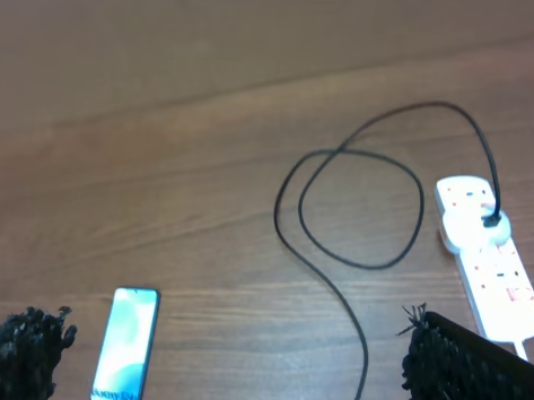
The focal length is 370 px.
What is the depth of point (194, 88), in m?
0.697
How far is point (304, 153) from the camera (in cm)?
59.6
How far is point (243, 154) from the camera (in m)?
0.626
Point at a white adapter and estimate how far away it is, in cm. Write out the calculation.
Position in the image: (496, 281)
Endpoints: (454, 176), (523, 348)
Size in the image = √((523 − 454)² + (348 − 176)²) = 185 px
Actual size ≈ 21.4 cm
Distance from the camera = focal length × actual size / size in the image = 370 × 21.4 / 185 = 42.8 cm
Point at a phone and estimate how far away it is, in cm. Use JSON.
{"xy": [120, 377], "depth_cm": 50.1}
